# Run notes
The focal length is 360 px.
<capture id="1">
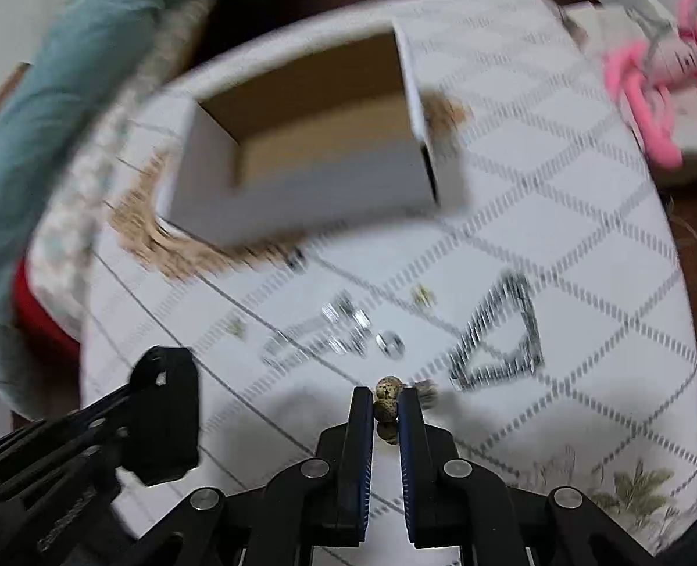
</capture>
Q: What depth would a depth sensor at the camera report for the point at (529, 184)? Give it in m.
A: approx. 0.214m
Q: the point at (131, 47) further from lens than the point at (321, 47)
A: yes
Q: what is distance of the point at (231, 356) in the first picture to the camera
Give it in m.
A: approx. 0.255m
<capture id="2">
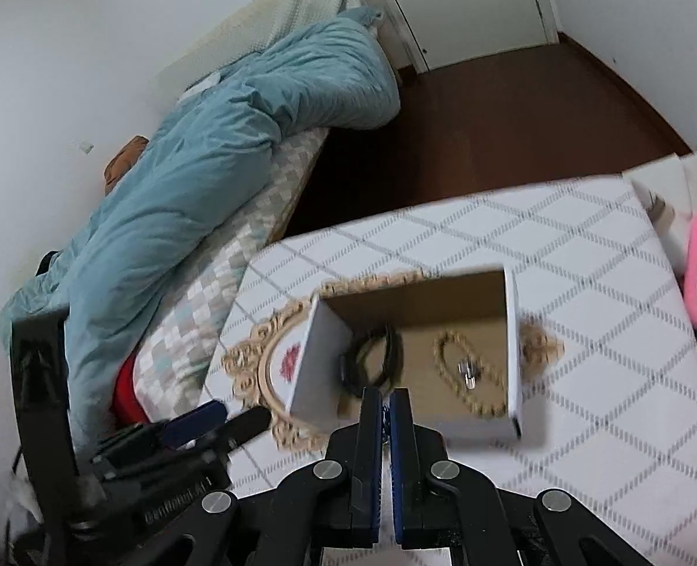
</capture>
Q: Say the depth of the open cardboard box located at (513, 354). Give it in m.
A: approx. 0.213m
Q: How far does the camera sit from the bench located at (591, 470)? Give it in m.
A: approx. 0.191m
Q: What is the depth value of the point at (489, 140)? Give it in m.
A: approx. 1.206m
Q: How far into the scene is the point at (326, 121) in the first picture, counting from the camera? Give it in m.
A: approx. 0.284m
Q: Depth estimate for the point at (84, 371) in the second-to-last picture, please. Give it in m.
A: approx. 0.322m
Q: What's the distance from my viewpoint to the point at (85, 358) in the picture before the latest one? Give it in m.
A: approx. 0.327m
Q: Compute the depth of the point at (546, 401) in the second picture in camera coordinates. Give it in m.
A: approx. 0.243m
